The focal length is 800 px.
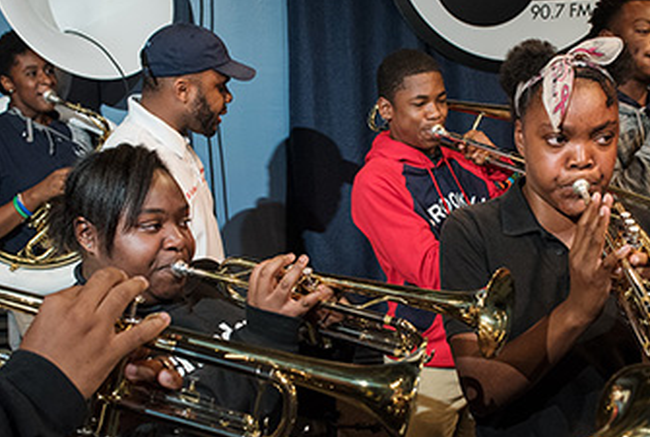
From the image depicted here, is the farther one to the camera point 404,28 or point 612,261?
point 404,28

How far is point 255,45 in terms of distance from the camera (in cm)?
449

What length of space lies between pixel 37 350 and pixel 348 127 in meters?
3.17

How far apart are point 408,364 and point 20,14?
8.63 feet

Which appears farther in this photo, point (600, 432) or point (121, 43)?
point (121, 43)

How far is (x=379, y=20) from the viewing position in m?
4.35

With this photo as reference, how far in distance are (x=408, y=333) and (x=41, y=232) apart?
6.55 ft

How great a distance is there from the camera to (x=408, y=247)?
3.14 metres

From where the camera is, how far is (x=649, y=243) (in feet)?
6.87

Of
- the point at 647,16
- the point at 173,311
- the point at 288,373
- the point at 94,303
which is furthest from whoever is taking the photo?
the point at 647,16

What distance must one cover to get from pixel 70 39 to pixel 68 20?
13cm

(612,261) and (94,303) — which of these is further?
(612,261)

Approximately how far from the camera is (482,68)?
4.43 meters

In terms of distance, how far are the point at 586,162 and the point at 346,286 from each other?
29.4 inches

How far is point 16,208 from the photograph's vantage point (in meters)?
3.58

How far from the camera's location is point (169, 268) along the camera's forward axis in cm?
215

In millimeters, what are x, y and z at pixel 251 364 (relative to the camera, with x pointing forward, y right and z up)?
(1753, -160, -318)

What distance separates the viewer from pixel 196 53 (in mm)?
3506

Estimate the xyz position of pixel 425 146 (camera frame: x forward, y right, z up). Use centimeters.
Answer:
(350, 44, 31)

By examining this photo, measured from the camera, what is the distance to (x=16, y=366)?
4.25ft

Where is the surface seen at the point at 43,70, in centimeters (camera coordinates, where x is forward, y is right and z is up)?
(392, -134, 70)

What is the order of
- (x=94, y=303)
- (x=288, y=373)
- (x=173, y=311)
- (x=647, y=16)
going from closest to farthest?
(x=94, y=303)
(x=288, y=373)
(x=173, y=311)
(x=647, y=16)

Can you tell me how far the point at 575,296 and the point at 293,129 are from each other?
275cm
